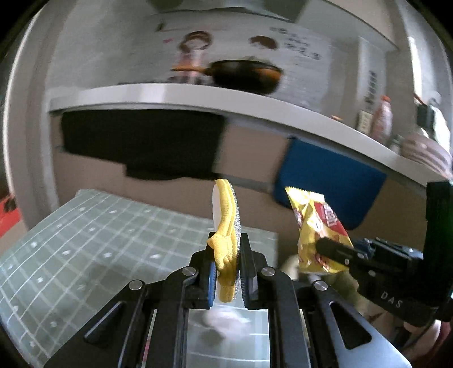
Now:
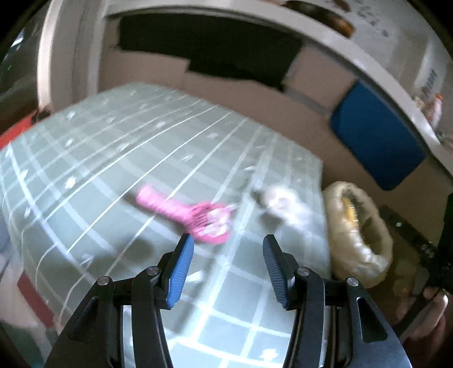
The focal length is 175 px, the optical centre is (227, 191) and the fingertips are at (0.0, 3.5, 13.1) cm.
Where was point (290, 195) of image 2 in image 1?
[231, 314]
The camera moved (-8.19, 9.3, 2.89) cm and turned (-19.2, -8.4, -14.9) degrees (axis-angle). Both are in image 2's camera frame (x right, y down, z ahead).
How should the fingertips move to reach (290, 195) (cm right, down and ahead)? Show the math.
Same point in image 1: (231, 314)
Lens distortion: too large to triangulate
Depth ~ 26.1 cm
Right of the camera ~ 10.0 cm
Down from the camera ~ 0.6 cm
From the fingertips = (right, down, depth) - fingertips = (10.0, 0.6, 26.1) - (0.0, 3.5, 13.1) = (10.0, -2.9, 13.0) cm
Would the fingertips close on that exact spot? no
